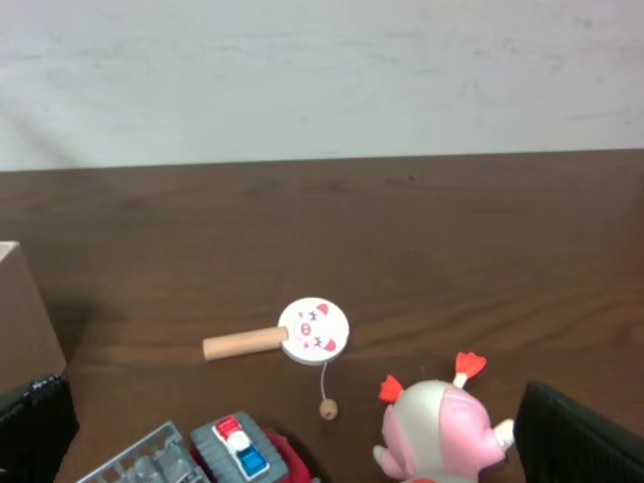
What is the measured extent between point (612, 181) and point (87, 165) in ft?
2.13

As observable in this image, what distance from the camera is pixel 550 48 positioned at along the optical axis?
0.58 m

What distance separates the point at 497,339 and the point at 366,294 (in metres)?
0.10

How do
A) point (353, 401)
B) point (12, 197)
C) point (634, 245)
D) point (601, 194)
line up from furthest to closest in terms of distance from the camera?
point (601, 194), point (12, 197), point (634, 245), point (353, 401)

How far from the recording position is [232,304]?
0.37 m

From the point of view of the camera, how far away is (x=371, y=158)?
630 mm

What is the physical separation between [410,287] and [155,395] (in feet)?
0.71

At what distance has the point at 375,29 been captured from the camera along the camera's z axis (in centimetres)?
54.1

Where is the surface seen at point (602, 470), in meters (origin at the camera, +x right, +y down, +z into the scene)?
(0.042, 0.034, 0.072)

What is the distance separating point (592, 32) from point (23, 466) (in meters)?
0.68

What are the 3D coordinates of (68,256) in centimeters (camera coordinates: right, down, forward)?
(-23.7, 1.4, 42.2)

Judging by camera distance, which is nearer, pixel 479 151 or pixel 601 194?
pixel 601 194

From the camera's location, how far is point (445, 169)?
602 millimetres

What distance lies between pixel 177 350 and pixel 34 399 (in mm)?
254

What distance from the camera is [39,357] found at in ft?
0.90

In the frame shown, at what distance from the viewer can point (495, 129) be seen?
63.0 centimetres

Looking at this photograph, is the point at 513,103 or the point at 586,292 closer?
the point at 586,292

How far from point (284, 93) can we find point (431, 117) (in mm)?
191

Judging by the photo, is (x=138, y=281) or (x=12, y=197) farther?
(x=12, y=197)

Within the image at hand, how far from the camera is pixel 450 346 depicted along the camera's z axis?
0.34 meters

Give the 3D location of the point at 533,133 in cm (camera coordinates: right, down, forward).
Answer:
(27.8, -14.2, 63.9)

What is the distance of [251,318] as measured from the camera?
360 millimetres

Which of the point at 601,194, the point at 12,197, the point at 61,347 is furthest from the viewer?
the point at 601,194
